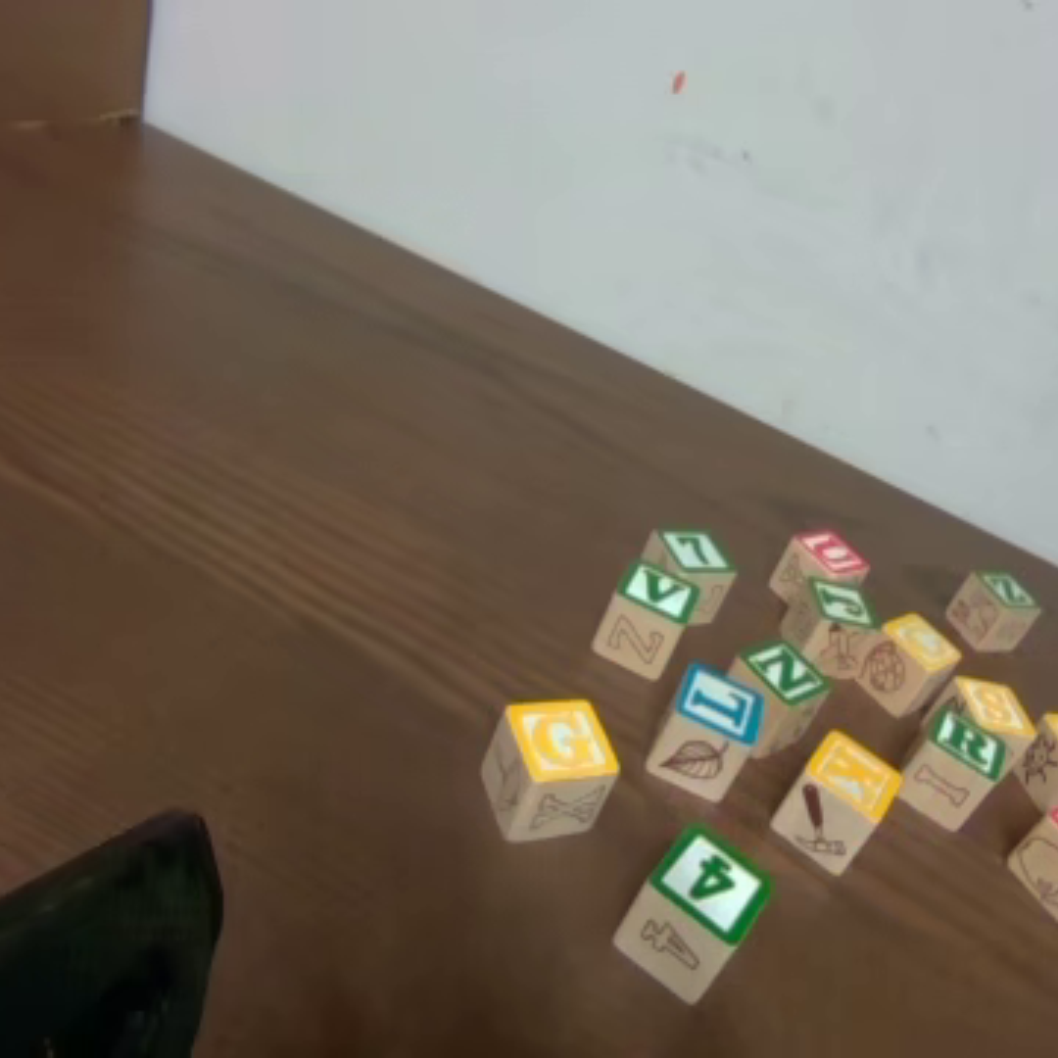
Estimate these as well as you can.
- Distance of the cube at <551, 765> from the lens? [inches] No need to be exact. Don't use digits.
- Eleven inches.
